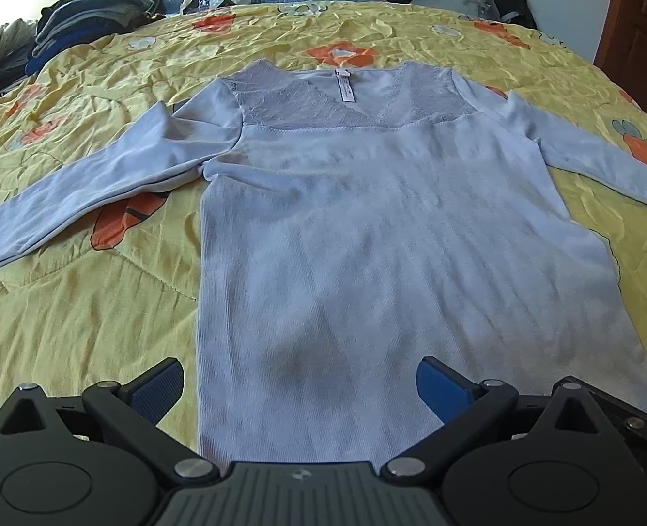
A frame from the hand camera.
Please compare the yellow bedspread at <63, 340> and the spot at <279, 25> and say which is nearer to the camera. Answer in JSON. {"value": "yellow bedspread at <63, 340>"}
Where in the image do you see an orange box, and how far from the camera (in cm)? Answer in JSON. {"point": null, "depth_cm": null}
